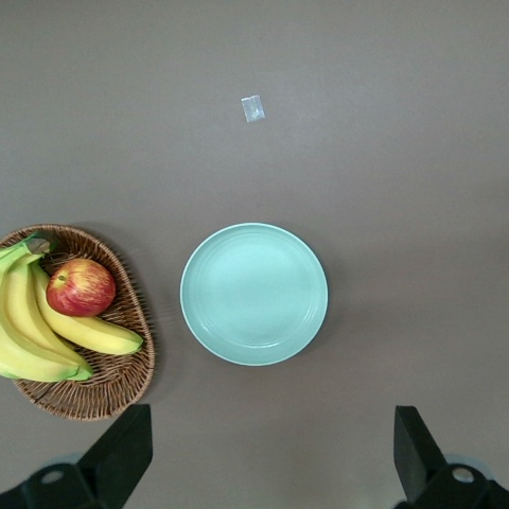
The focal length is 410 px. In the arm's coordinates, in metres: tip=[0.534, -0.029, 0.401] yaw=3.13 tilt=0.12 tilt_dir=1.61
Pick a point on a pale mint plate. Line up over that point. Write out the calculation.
Pale mint plate: at (252, 280)
Where the gripper would land: (290, 244)
Gap right in the image ≈ -0.053 m
Gap up in the image ≈ -0.051 m
Image right, in the arm's axes = (cos(yaw), sin(yaw)) = (cos(3.13), sin(3.13)) = (-1.000, 0.012)
Image up, in the arm's axes = (-sin(yaw), cos(yaw)) = (-0.012, -1.000)
Move = gap right * image right + gap up * image up = -0.053 * (-1.000, 0.012) + (-0.051) * (-0.012, -1.000) = (0.054, 0.050) m
Goal = tip + move = (0.534, -0.029) + (0.054, 0.050) = (0.588, 0.021) m
Length of the move = sqrt(0.054^2 + 0.050^2) = 0.074 m
Already lined up (within 0.02 m)? 0.074 >= 0.02, so no
